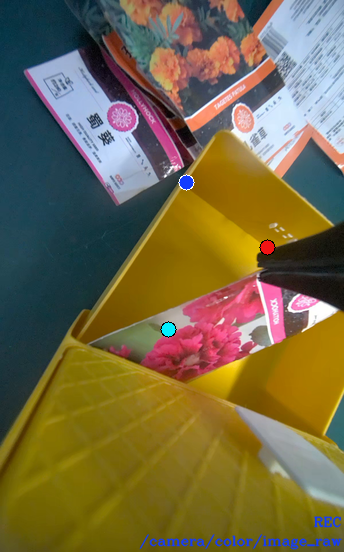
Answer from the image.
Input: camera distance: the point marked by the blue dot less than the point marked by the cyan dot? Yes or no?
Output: No
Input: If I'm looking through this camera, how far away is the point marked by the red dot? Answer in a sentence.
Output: The point marked by the red dot sits 19.9 centimeters from the camera.
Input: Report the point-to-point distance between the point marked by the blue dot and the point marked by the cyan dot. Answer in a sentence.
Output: The direct distance between the point marked by the blue dot and the point marked by the cyan dot works out to 13.3 centimeters.
